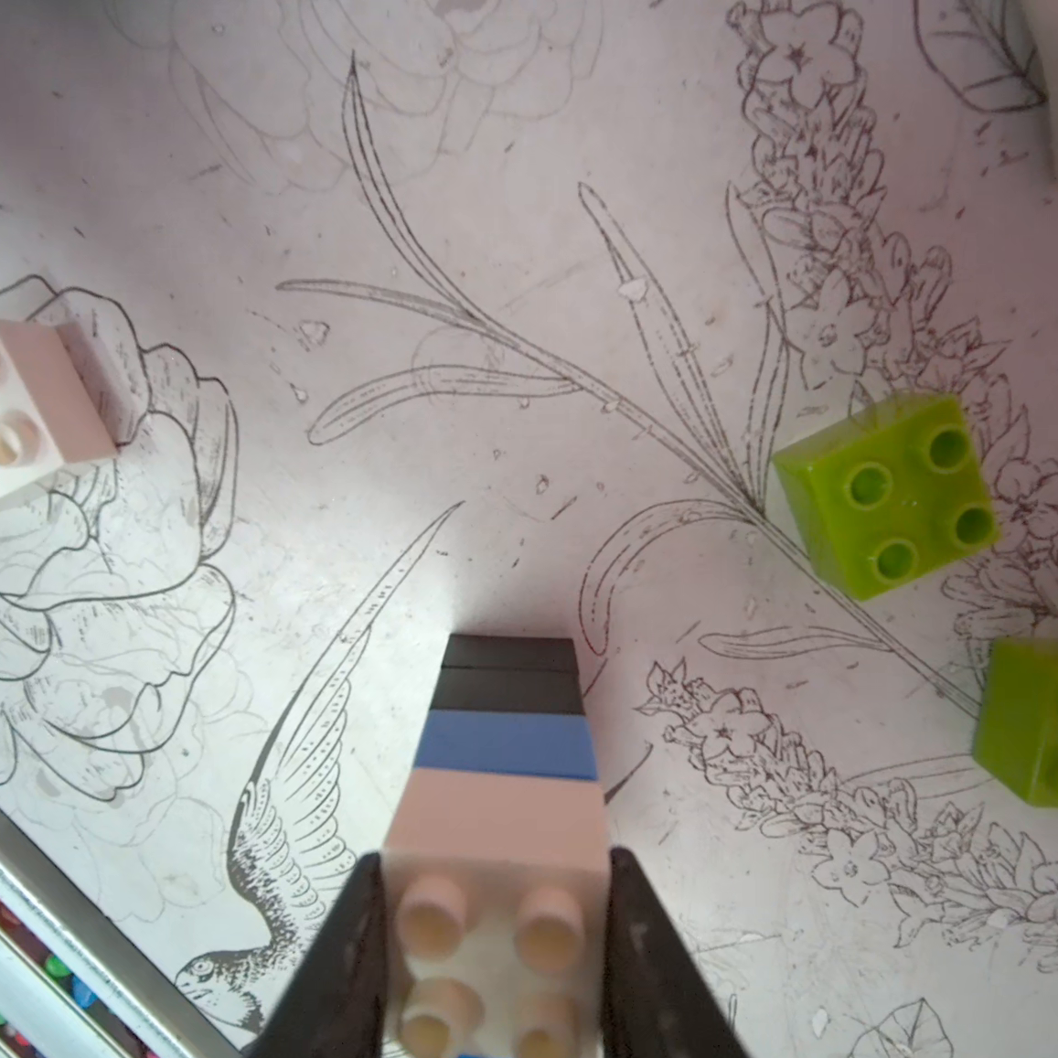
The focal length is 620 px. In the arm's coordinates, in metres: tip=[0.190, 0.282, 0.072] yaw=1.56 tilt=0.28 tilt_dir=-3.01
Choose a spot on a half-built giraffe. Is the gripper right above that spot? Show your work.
Half-built giraffe: at (503, 747)
Spot straight below the gripper: (496, 888)
Gap right in the image ~ 0.000 m
Gap up in the image ~ 0.012 m
Image right, in the arm's axes = (cos(yaw), sin(yaw)) = (cos(1.56), sin(1.56)) = (0.011, 1.000)
Image up, in the arm's axes = (-sin(yaw), cos(yaw)) = (-1.000, 0.011)
Move = gap right * image right + gap up * image up = 0.000 * (0.011, 1.000) + 0.012 * (-1.000, 0.011) = (-0.012, 0.000) m
Goal = tip + move = (0.190, 0.282) + (-0.012, 0.000) = (0.178, 0.282) m
Length of the move = sqrt((-0.012)**2 + 0.000**2) = 0.012 m
Lined up (within 0.02 m)? 0.012 < 0.02, so yes
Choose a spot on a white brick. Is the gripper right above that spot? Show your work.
White brick: at (499, 960)
Spot straight below the gripper: (496, 888)
Gap right in the image ~ 0.000 m
Gap up in the image ~ -0.002 m
Image right, in the arm's axes = (cos(yaw), sin(yaw)) = (cos(1.56), sin(1.56)) = (0.011, 1.000)
Image up, in the arm's axes = (-sin(yaw), cos(yaw)) = (-1.000, 0.011)
Move = gap right * image right + gap up * image up = 0.000 * (0.011, 1.000) + (-0.002) * (-1.000, 0.011) = (0.002, 0.000) m
Goal = tip + move = (0.190, 0.282) + (0.002, 0.000) = (0.192, 0.282) m
Length of the move = sqrt(0.002**2 + 0.000**2) = 0.002 m
Lined up (within 0.02 m)? 0.002 < 0.02, so yes
